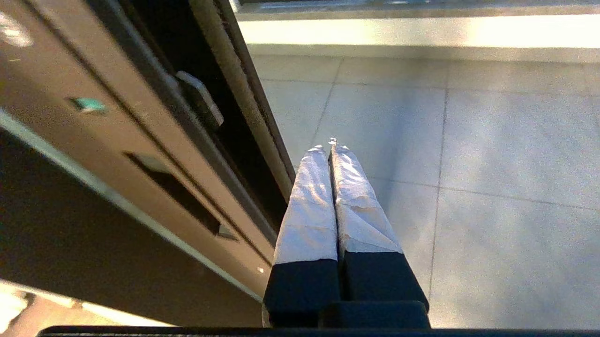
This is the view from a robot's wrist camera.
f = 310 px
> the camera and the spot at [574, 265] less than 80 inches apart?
yes
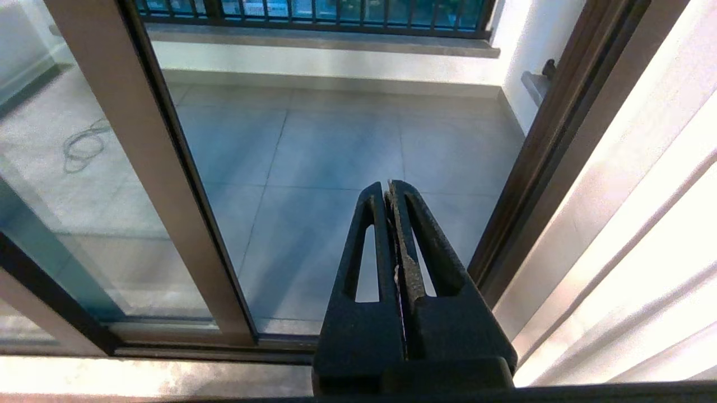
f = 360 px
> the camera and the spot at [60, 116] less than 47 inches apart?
yes
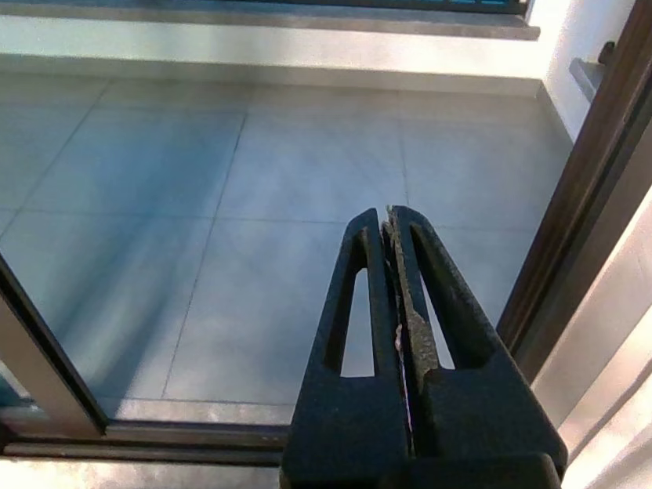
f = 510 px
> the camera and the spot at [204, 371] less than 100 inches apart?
yes
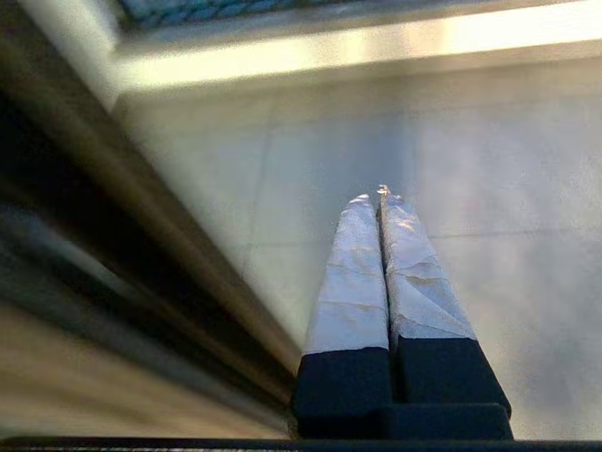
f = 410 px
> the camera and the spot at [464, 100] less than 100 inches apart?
yes
